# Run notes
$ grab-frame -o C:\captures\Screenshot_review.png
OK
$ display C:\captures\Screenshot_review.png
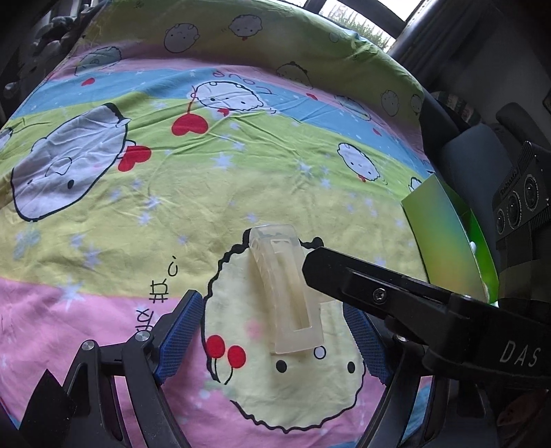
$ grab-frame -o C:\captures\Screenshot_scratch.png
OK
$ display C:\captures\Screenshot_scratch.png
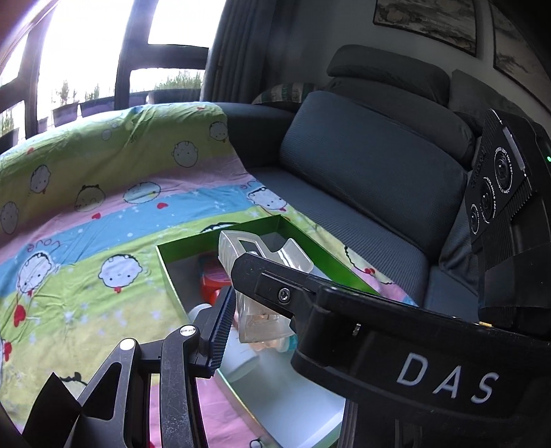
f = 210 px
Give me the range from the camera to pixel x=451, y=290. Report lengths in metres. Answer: 0.435
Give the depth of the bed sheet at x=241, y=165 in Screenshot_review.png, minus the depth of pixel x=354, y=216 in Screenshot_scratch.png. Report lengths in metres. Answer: -0.400
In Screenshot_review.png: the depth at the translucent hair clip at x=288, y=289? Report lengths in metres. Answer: 0.131
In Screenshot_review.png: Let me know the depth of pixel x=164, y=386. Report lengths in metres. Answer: 0.081
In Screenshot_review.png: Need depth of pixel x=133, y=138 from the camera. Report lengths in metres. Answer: 0.164
